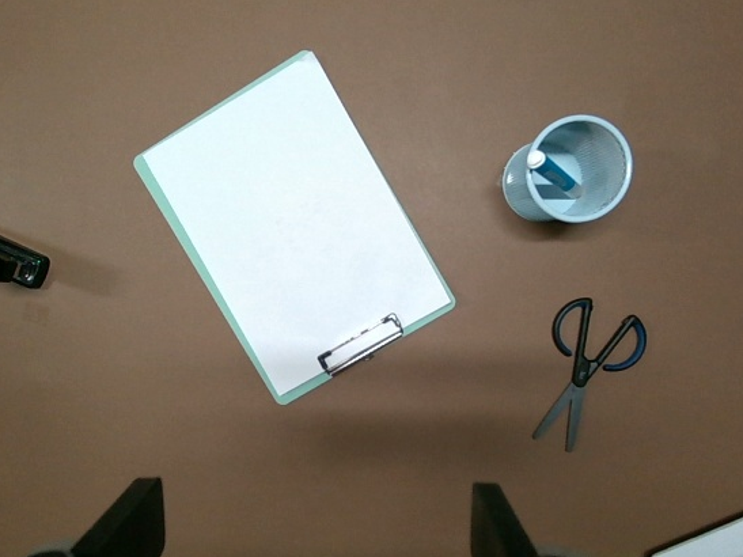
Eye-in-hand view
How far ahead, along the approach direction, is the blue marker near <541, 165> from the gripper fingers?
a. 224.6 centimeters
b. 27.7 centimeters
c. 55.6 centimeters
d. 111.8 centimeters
b. 27.7 centimeters
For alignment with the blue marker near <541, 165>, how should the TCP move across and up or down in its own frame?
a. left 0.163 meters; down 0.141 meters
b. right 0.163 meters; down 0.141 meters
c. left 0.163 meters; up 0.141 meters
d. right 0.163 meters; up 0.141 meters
d. right 0.163 meters; up 0.141 meters
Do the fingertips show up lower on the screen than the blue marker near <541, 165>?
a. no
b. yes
b. yes
